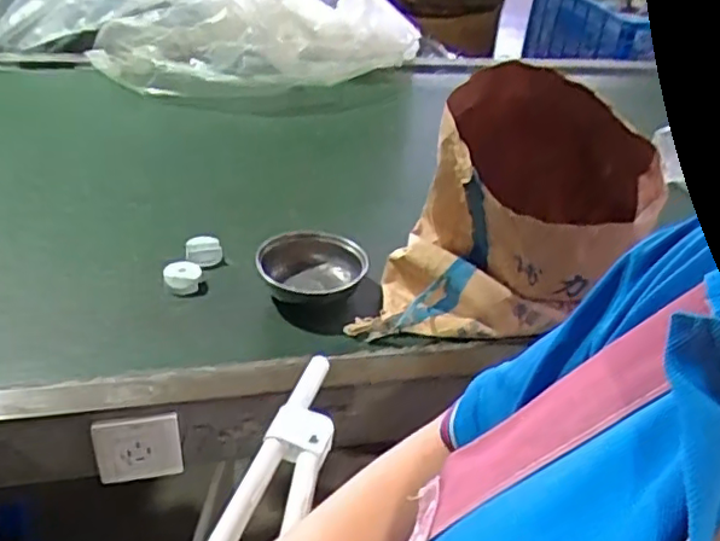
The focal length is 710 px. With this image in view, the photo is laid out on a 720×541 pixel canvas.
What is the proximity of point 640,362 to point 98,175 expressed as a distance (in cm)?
116.4

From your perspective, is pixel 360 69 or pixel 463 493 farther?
pixel 360 69

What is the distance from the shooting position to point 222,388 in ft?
2.589

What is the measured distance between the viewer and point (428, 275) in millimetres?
909

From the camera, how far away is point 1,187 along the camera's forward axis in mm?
1213

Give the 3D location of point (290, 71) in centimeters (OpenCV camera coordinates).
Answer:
(-15.0, -43.0, 153.9)

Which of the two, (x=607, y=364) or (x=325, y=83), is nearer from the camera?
(x=607, y=364)

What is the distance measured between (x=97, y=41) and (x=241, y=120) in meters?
0.626

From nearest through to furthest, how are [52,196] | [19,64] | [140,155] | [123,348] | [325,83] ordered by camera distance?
1. [123,348]
2. [52,196]
3. [140,155]
4. [325,83]
5. [19,64]

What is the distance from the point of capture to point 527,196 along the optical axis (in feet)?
3.047

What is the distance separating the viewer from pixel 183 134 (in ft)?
4.728

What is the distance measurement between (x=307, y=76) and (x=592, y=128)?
82.8 cm

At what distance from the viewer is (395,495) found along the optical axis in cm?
40.2

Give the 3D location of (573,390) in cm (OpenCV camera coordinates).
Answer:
(8.0, 4.5, 26.8)

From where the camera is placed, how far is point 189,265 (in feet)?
3.199

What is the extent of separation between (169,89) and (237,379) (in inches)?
36.47

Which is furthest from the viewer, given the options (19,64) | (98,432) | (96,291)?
(19,64)

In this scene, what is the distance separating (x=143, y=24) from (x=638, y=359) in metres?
1.612

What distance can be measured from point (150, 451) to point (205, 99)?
35.57 inches

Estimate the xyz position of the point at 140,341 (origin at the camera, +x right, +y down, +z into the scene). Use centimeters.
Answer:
(-26.3, 8.5, 85.5)

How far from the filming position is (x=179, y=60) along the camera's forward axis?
5.061 ft

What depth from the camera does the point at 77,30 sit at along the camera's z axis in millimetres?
1850
